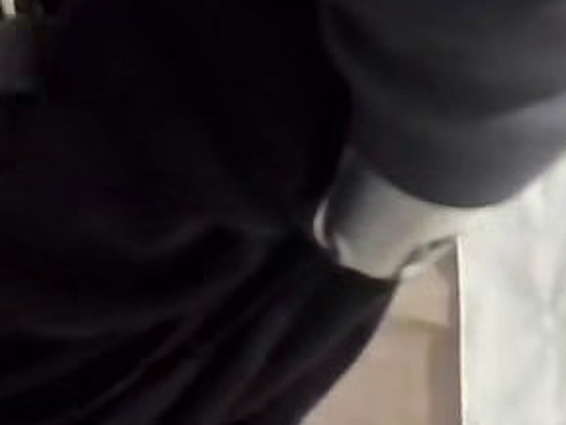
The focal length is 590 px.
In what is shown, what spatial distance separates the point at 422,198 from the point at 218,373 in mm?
61

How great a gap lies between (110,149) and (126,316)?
3.2cm

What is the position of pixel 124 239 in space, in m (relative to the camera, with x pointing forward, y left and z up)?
(0.103, 0.028, -0.005)

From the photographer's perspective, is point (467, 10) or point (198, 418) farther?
point (198, 418)

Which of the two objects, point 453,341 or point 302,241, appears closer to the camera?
point 302,241

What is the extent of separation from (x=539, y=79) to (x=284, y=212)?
46 millimetres

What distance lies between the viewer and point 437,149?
0.252ft

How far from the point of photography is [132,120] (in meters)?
0.096

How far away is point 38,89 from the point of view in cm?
9.8

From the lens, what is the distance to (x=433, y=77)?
0.068 meters

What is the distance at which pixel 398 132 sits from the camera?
0.253 ft

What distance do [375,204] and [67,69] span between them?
56 mm

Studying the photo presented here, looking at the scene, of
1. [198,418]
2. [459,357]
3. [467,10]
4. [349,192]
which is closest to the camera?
[467,10]

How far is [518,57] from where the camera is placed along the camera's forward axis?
0.202ft

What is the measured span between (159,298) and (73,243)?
1.8 centimetres

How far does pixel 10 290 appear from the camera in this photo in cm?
10.5

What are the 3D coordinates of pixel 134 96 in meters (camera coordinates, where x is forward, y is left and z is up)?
(0.095, 0.025, 0.019)

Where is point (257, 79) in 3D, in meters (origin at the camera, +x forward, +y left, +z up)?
(0.091, 0.004, 0.021)

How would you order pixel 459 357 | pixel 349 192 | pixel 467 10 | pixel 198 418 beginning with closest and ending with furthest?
pixel 467 10, pixel 349 192, pixel 198 418, pixel 459 357

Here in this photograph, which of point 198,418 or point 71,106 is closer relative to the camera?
point 71,106

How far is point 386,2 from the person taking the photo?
6.1 cm

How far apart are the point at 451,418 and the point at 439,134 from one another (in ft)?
0.816

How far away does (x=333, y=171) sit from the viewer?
0.095 m
